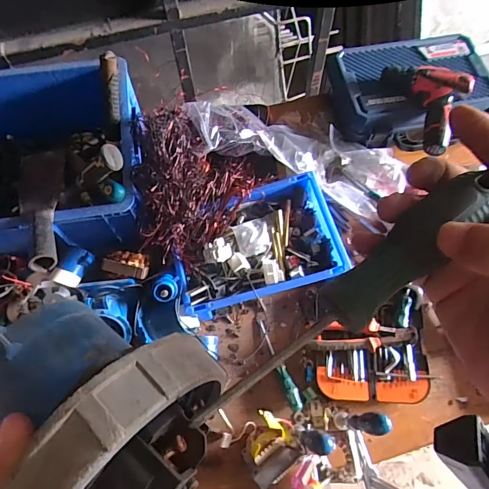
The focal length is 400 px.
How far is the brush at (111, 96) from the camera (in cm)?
70.8
